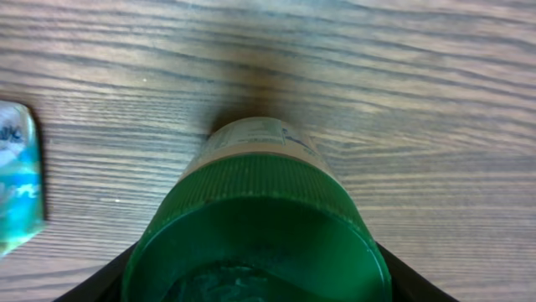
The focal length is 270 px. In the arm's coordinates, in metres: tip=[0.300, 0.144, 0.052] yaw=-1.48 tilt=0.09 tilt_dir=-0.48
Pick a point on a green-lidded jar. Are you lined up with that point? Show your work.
Green-lidded jar: pixel (257, 237)
Spot straight below the gripper: (260, 175)
Offset right in the picture ~ -0.003 m
Offset up in the picture ~ 0.023 m (measured parallel to the ground, though from here the point appears below the landing spot)
Picture right, in the arm's axes = (cos(yaw), sin(yaw)) = (cos(-1.48), sin(-1.48)) = (0.091, -0.996)
Picture up, in the arm's axes = (-sin(yaw), cos(yaw)) = (0.996, 0.091)
Move = offset right * picture right + offset up * picture up = -0.003 * (0.091, -0.996) + 0.023 * (0.996, 0.091) = (0.023, 0.005) m
Target = tip + move = (0.300, 0.144) + (0.023, 0.005) = (0.323, 0.149) m
Distance to move = sqrt(0.023**2 + 0.005**2) = 0.024 m
Lined up (within 0.02 m)? 0.024 >= 0.02, so no
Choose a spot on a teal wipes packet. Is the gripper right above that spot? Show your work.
Teal wipes packet: pixel (21, 195)
Spot straight below the gripper: (260, 175)
Offset right in the picture ~ -0.121 m
Offset up in the picture ~ -0.003 m
Picture right, in the arm's axes = (cos(yaw), sin(yaw)) = (cos(-1.48), sin(-1.48)) = (0.091, -0.996)
Picture up, in the arm's axes = (-sin(yaw), cos(yaw)) = (0.996, 0.091)
Move = offset right * picture right + offset up * picture up = -0.121 * (0.091, -0.996) + (-0.003) * (0.996, 0.091) = (-0.014, 0.120) m
Target = tip + move = (0.300, 0.144) + (-0.014, 0.120) = (0.286, 0.264) m
Distance to move = sqrt((-0.014)**2 + 0.120**2) = 0.121 m
Lined up (within 0.02 m)? 0.121 >= 0.02, so no
